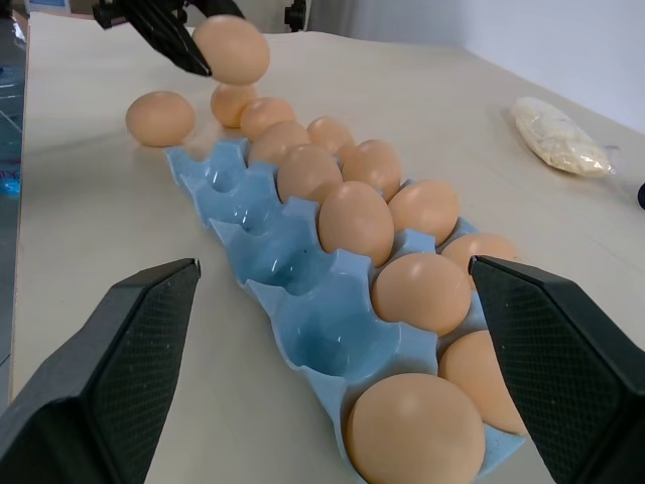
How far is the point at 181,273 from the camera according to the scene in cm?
9.0

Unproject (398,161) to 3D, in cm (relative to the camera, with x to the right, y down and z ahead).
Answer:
(5.8, -5.6, 28.3)

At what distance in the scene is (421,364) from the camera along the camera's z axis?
0.167 m

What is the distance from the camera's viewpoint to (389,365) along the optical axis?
16.7 centimetres

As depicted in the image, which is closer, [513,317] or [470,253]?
[513,317]

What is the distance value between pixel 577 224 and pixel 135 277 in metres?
0.390

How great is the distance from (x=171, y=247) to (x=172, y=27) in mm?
149

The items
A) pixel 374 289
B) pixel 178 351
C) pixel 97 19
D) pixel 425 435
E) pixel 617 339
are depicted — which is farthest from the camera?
pixel 97 19

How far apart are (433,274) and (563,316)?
12.4 cm

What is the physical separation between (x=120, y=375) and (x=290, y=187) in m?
0.192

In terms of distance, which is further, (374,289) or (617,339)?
(374,289)

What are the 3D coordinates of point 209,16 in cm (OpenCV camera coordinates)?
(-8.0, -16.6, 29.3)

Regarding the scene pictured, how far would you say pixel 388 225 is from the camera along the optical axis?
22.1 cm

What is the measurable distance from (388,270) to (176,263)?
0.127 meters

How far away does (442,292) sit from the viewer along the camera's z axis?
186mm

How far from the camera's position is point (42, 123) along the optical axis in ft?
1.035

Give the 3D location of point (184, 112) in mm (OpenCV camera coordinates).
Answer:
(-104, -101, 312)

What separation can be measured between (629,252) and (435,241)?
0.214m

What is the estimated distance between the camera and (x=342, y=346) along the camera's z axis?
18.6 cm

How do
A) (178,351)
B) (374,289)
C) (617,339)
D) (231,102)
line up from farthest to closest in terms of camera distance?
(231,102)
(374,289)
(178,351)
(617,339)

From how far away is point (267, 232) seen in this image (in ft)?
0.730

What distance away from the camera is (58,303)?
0.627 ft

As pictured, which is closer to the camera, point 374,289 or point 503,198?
point 374,289
